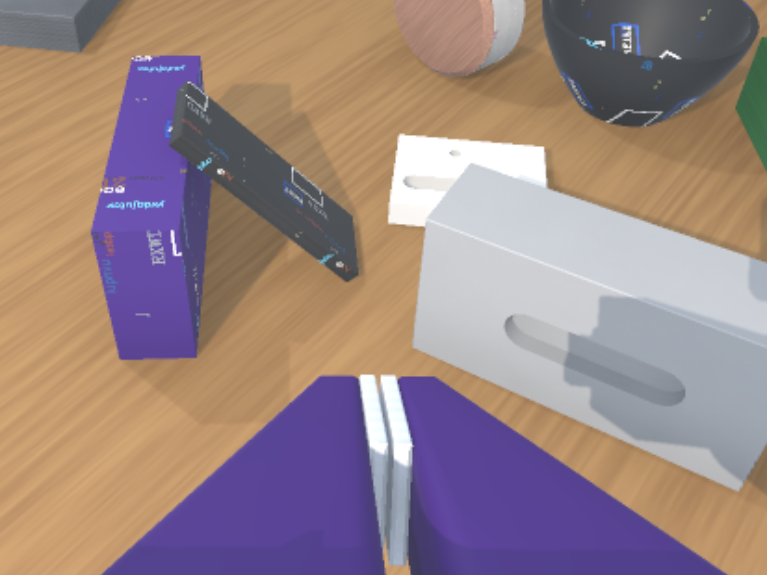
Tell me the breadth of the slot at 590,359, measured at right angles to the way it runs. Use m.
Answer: approx. 0.019 m
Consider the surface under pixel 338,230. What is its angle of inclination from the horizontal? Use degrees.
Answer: approx. 47°
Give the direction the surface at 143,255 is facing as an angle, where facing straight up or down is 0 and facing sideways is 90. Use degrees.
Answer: approx. 90°
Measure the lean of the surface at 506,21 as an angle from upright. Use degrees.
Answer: approx. 8°
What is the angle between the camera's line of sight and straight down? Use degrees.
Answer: approx. 45°
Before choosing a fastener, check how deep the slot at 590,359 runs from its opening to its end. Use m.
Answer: approx. 0.008 m
